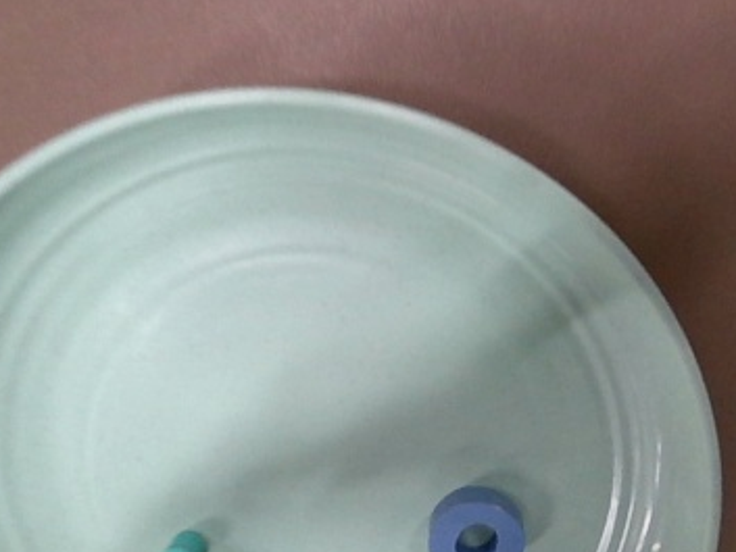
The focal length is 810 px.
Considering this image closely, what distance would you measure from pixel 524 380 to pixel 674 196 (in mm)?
58

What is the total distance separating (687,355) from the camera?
168mm

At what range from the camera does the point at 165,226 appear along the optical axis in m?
0.195

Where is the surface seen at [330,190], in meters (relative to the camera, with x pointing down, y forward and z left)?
(-0.019, 0.186, 0.008)

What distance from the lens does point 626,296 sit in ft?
0.562

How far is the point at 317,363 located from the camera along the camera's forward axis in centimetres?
20.2

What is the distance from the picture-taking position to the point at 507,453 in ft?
0.662

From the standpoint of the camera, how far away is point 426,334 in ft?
0.646

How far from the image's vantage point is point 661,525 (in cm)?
18.8

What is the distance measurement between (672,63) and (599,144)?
25 mm

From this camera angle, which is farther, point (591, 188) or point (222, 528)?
point (222, 528)

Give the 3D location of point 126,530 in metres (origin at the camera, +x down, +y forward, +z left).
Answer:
(0.066, 0.219, 0.062)

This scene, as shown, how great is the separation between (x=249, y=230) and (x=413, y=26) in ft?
0.199

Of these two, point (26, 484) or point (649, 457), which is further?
point (26, 484)

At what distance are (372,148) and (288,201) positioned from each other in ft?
0.084

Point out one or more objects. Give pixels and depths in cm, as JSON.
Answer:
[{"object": "pale green plate", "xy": [63, 305], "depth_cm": 20.2}]

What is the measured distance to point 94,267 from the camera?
19.9 centimetres
